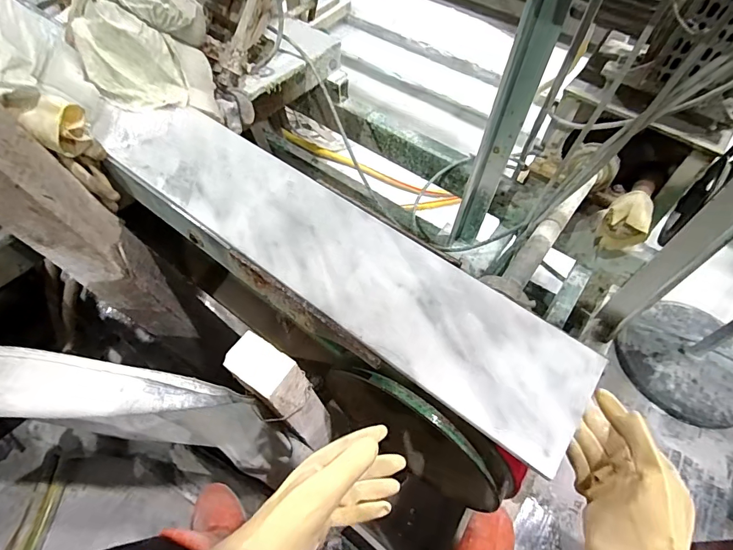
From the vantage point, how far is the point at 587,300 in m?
1.08

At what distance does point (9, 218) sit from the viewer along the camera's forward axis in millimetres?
557

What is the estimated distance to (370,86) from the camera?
1936 millimetres

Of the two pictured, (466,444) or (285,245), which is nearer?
(466,444)

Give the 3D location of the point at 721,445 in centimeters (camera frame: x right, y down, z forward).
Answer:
(104.0, 49.8, 122.8)

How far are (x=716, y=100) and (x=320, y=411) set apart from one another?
0.82 metres

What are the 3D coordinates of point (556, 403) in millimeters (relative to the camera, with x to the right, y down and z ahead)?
(194, 131, 428)

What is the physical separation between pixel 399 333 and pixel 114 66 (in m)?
0.62

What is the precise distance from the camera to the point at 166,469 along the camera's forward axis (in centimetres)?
106.2

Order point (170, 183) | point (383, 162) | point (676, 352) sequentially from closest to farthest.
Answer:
1. point (170, 183)
2. point (676, 352)
3. point (383, 162)

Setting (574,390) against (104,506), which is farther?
(104,506)

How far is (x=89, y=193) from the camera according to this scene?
0.62 m

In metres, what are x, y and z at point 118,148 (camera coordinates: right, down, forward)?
(-0.366, -0.187, 0.620)

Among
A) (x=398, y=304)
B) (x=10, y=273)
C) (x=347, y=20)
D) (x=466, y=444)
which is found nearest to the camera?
(x=466, y=444)

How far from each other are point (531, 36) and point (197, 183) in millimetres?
546

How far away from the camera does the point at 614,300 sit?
2.887ft

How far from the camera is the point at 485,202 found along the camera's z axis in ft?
3.03

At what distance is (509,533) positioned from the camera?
0.71m

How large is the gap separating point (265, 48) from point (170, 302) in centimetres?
55.9

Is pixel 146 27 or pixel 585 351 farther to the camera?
pixel 146 27

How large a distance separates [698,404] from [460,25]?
204.9 centimetres

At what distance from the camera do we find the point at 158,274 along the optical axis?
73.7 centimetres

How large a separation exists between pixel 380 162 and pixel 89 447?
1350mm
